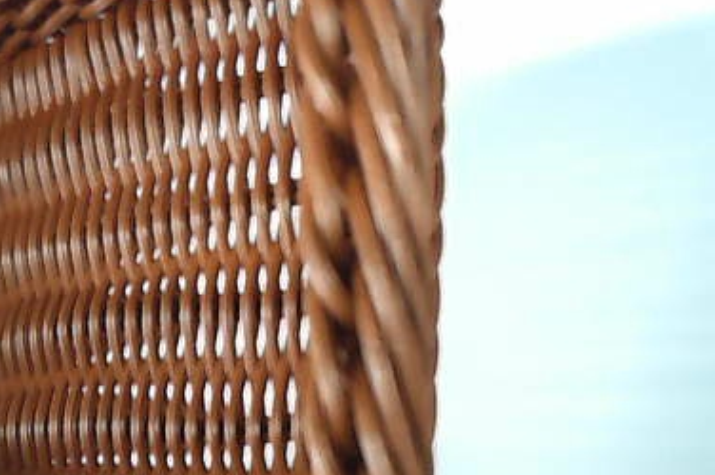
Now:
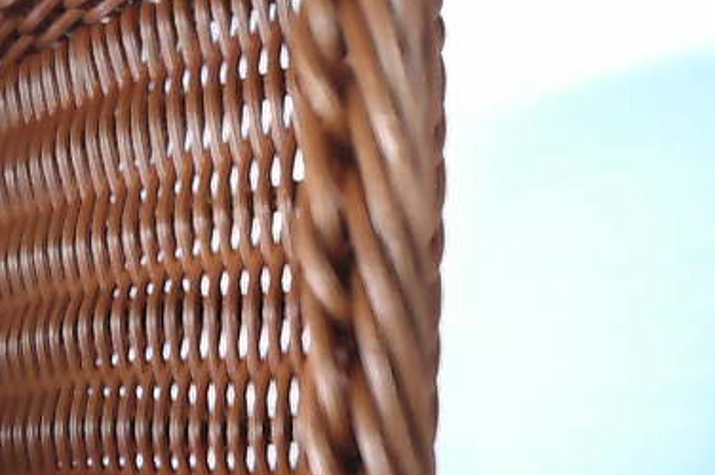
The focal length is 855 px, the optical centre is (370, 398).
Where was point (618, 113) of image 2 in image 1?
[565, 90]
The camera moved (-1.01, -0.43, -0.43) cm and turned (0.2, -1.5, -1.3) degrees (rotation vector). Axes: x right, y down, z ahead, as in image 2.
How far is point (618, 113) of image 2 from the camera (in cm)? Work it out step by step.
In image 1: (565, 90)
Lens distortion: small
With the camera's turn undone = (565, 90) rotated by (-0.2, 1.5, 1.3) degrees = (595, 96)
Disparity in x = 595 - 618 = -23 px
Pixels from centre = 595 - 370 = 225 px
Depth = (focal length * move right - pixels from centre * move ahead) / disparity = (855 * (-1.01) - 225 * (-0.43)) / (-23) = (-863.55 - (-96.75)) / (-23) = -766.8 / (-23) = 33.3 cm
